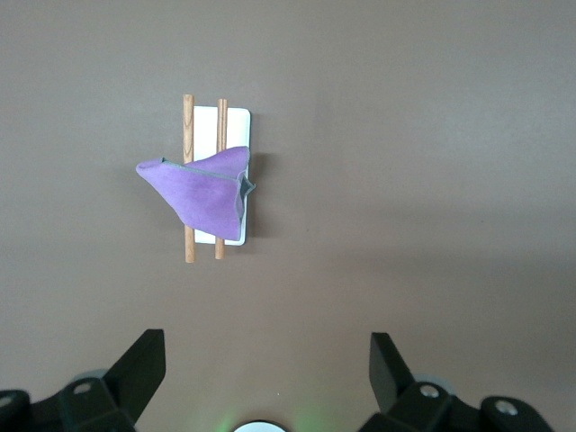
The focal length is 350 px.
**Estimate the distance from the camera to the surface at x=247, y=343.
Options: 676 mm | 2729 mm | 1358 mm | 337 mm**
676 mm

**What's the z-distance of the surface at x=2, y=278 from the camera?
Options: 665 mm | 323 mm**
665 mm

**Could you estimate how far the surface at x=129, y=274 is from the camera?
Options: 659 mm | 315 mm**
659 mm

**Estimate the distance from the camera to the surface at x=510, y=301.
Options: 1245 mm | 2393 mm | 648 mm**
648 mm

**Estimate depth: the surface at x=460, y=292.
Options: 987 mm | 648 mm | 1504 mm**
648 mm

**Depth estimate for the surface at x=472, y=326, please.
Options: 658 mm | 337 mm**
658 mm

